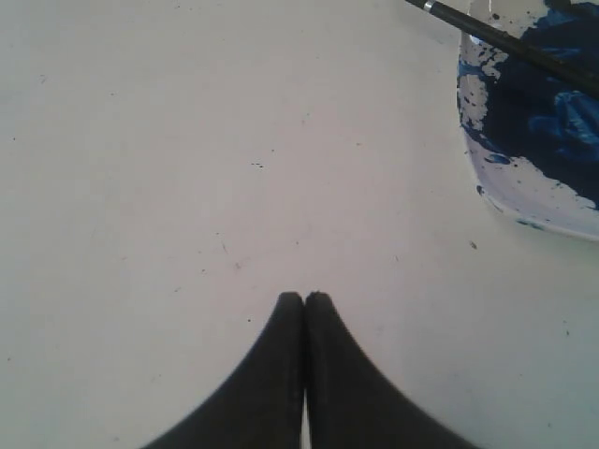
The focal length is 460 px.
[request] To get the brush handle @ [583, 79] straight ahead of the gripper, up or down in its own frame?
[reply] It's up in the gripper's frame.
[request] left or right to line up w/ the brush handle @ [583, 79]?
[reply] For the brush handle @ [583, 79], it's right.
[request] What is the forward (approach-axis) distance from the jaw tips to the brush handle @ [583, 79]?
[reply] Approximately 19.5 centimetres.
